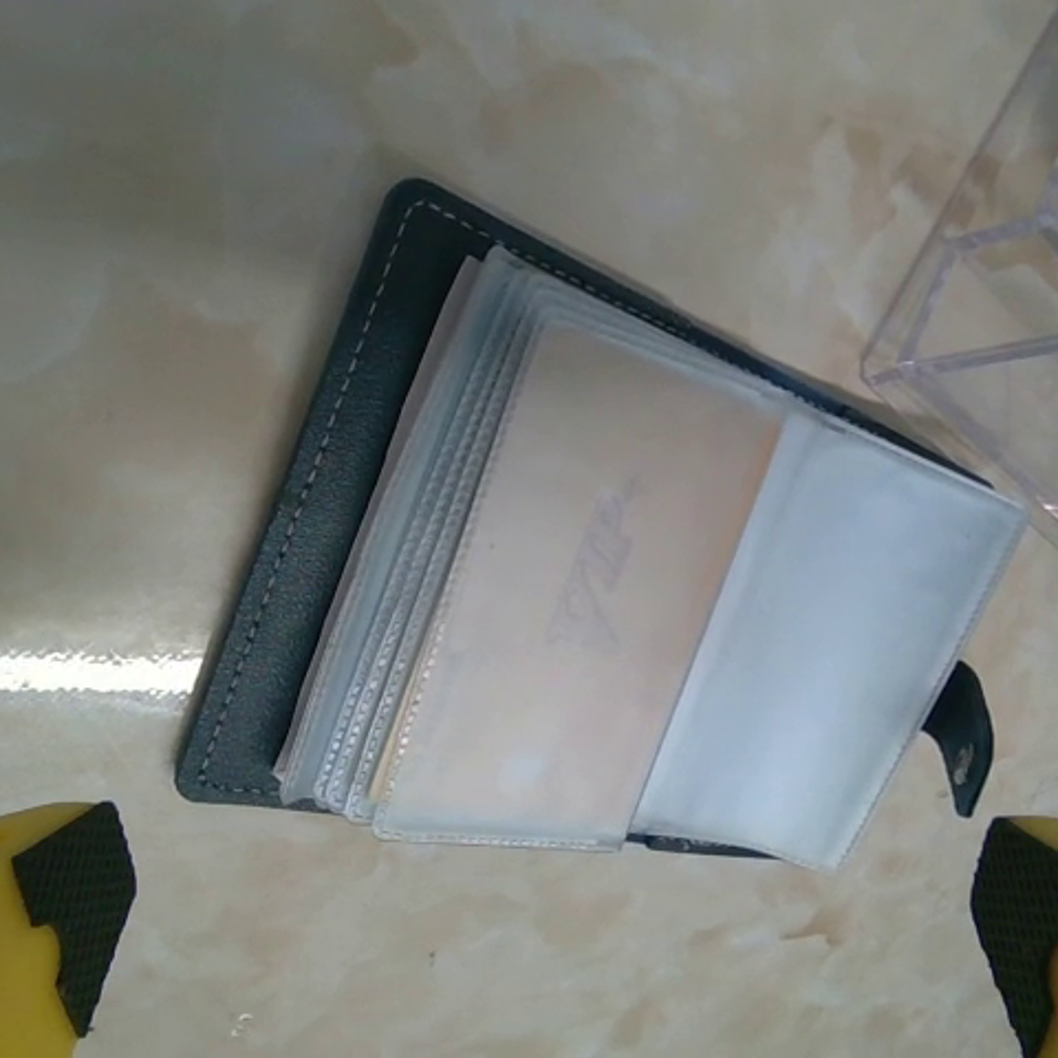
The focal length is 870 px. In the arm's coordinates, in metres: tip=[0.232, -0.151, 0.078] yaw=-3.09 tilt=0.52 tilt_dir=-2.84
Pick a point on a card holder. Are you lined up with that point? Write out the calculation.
Card holder: pixel (430, 230)
Spot straight below the gripper: (381, 648)
Error right in the image ≈ 0.014 m
Error up in the image ≈ 0.064 m
Image right, in the arm's axes = (cos(yaw), sin(yaw)) = (cos(-3.09), sin(-3.09)) = (-0.999, -0.052)
Image up, in the arm's axes = (-sin(yaw), cos(yaw)) = (0.052, -0.999)
Move = error right × image right + error up × image up = 0.014 × (-0.999, -0.052) + 0.064 × (0.052, -0.999) = (-0.011, -0.065) m
New position = tip + move = (0.232, -0.151) + (-0.011, -0.065) = (0.221, -0.216) m
Length of the move = √((-0.011)² + (-0.065)²) = 0.066 m
Lined up (within 0.02 m)? 0.066 ≥ 0.02, so no
